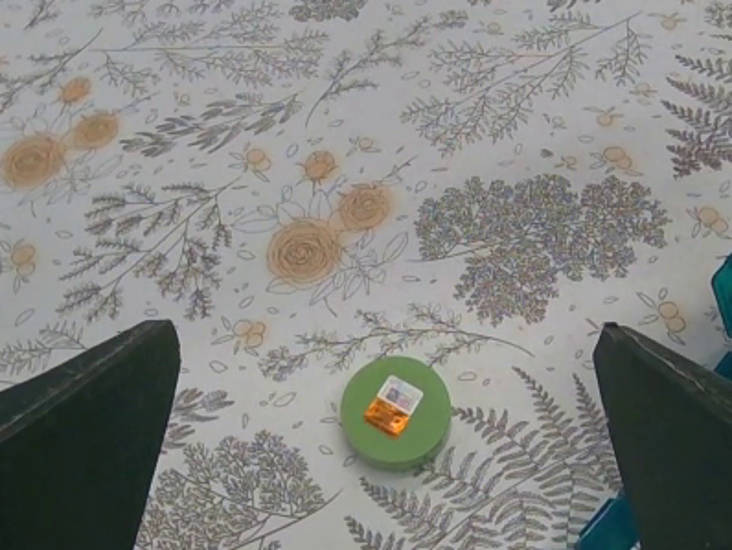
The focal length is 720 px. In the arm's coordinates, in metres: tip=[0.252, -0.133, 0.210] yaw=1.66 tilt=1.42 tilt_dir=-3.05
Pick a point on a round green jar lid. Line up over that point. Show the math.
Round green jar lid: pixel (401, 451)
Spot straight below the gripper: (410, 524)
Gap right in the image ~ -0.003 m
Gap up in the image ~ 0.027 m
Image right, in the arm's axes = (cos(yaw), sin(yaw)) = (cos(1.66), sin(1.66)) = (-0.089, 0.996)
Image up, in the arm's axes = (-sin(yaw), cos(yaw)) = (-0.996, -0.089)
Move = gap right * image right + gap up * image up = -0.003 * (-0.089, 0.996) + 0.027 * (-0.996, -0.089) = (-0.027, -0.005) m
New position = tip + move = (0.252, -0.133) + (-0.027, -0.005) = (0.225, -0.138) m
Distance to move = sqrt((-0.027)**2 + (-0.005)**2) = 0.027 m
Lined up before the move (within 0.02 m)? 0.027 >= 0.02, so no
